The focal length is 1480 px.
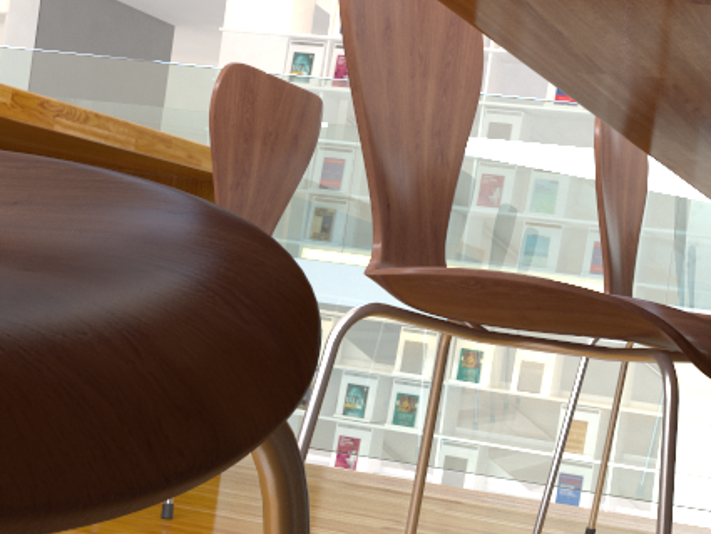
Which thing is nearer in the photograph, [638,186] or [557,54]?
[557,54]

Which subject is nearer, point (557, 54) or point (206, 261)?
point (206, 261)

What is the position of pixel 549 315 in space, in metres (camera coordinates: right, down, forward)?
(0.16, 0.04, 1.19)

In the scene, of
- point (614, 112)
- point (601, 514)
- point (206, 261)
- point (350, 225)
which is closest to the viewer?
point (206, 261)

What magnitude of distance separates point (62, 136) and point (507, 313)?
1.40 metres

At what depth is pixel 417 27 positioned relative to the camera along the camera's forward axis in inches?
56.8

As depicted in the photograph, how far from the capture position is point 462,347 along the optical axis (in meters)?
3.00

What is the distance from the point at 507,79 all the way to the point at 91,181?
11.1 metres

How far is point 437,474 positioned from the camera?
9.10 m

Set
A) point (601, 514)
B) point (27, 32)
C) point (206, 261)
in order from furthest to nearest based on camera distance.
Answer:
point (27, 32)
point (601, 514)
point (206, 261)

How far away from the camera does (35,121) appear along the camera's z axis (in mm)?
2322

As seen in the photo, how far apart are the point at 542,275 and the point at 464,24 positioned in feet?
4.78

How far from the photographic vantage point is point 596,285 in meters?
2.92

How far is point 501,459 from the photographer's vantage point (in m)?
2.96

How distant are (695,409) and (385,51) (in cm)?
170

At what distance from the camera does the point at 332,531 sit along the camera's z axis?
228cm

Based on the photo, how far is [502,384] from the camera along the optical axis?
297 centimetres

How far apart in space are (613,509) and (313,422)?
26.0 feet

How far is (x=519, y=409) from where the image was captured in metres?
2.95

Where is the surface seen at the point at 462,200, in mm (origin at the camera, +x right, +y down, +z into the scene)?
(218, -136, 3012)

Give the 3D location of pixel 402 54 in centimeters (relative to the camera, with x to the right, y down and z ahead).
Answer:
(4, -20, 140)

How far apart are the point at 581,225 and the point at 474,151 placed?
27 cm

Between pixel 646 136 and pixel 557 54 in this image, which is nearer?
pixel 557 54
